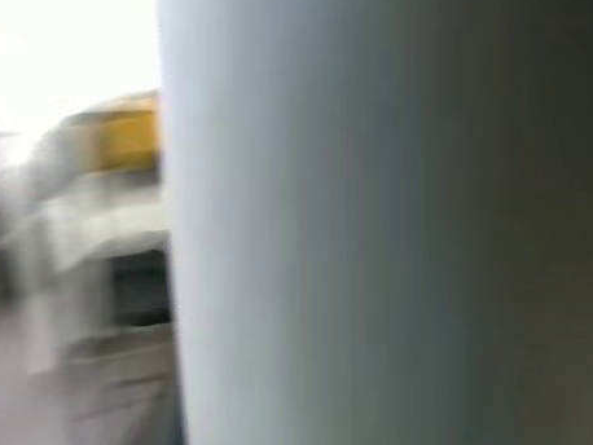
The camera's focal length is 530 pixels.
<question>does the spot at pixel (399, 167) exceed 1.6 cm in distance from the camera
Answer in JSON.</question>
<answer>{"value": true}</answer>
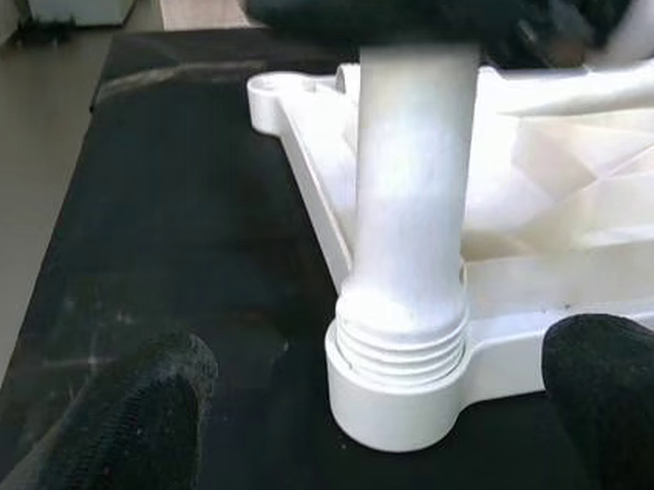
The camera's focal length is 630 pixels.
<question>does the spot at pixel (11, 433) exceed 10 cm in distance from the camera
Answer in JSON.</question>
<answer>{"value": true}</answer>
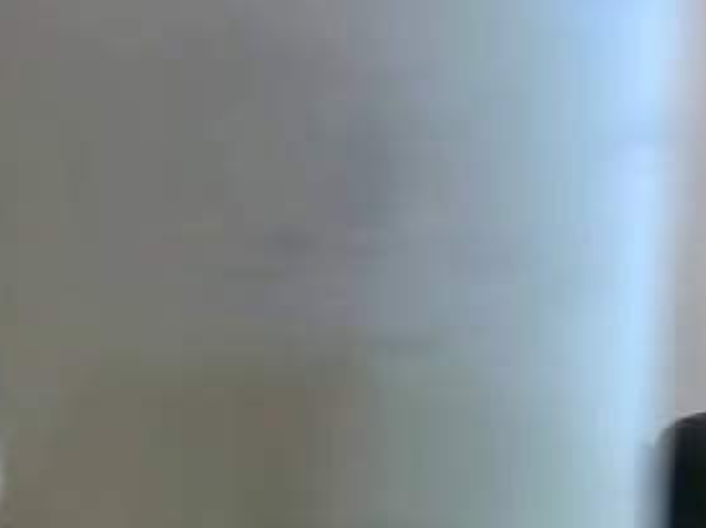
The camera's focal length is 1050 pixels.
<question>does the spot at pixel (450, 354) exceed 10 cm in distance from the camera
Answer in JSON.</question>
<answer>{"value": false}</answer>
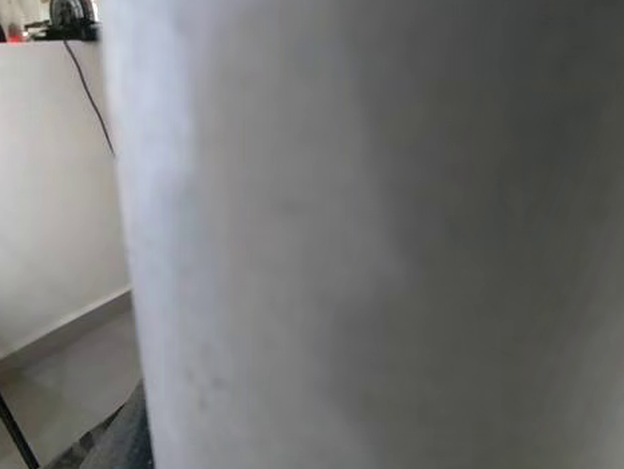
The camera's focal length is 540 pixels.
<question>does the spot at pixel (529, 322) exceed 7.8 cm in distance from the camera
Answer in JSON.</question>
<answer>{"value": false}</answer>
